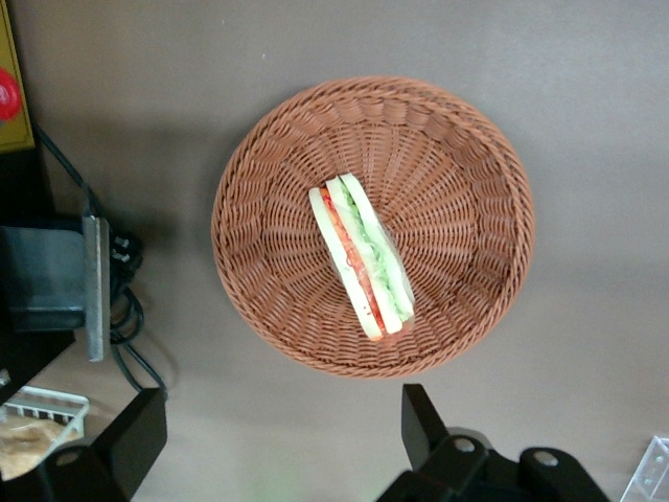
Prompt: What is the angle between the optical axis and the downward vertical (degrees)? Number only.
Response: 22

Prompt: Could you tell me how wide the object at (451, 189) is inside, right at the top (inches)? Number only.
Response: 10.8

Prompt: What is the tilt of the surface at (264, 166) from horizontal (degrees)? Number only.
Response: 63

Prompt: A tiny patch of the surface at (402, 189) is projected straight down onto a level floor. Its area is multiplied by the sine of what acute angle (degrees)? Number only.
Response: 82

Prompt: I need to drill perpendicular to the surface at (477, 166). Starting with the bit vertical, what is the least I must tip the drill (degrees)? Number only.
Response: 62

